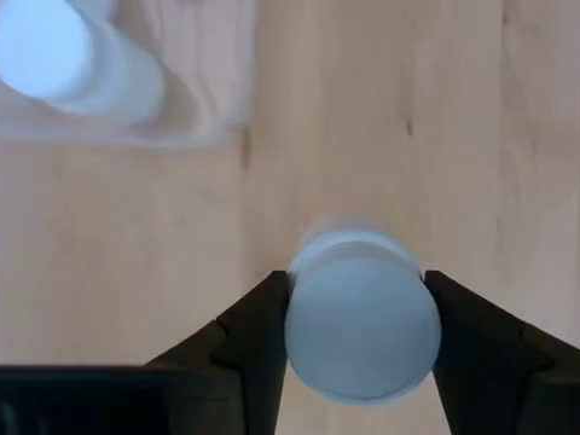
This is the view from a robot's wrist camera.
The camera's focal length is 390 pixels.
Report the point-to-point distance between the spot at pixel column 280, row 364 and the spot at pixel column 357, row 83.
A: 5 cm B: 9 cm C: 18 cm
C
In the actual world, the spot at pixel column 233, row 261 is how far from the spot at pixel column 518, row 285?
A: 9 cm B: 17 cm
B
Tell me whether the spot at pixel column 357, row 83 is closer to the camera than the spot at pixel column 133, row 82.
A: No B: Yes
A
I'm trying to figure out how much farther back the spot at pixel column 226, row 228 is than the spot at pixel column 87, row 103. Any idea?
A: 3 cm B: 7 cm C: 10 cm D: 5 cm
B
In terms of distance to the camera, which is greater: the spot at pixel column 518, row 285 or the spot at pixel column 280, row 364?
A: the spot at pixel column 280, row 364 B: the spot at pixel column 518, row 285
B
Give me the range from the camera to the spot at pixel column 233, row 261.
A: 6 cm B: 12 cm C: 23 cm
C
